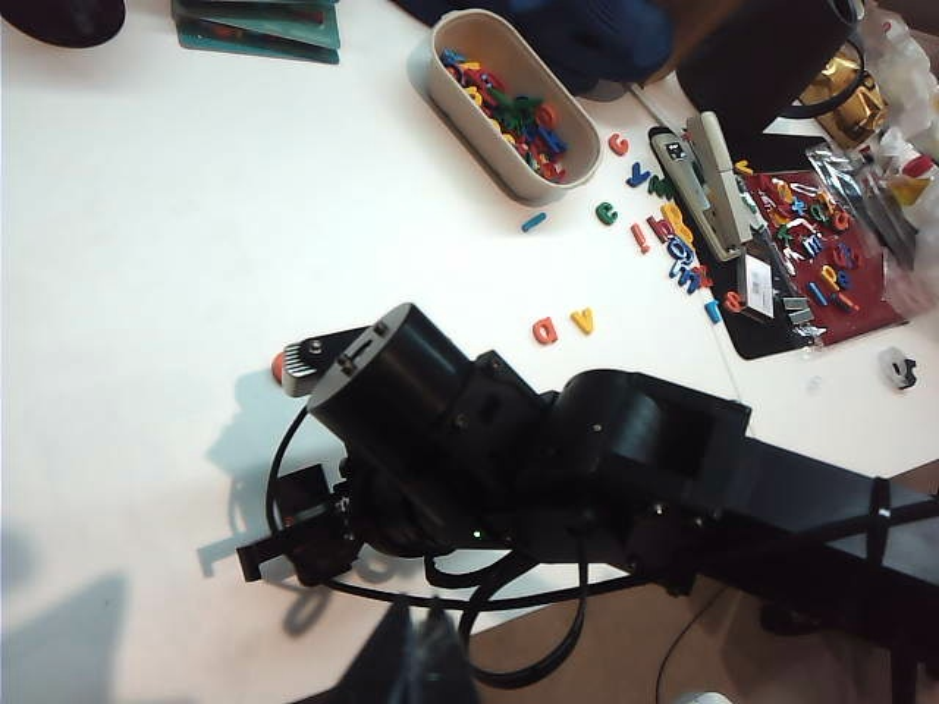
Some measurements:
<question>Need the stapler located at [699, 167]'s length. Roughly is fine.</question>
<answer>14 cm</answer>
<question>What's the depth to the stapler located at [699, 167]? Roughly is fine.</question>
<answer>75 cm</answer>
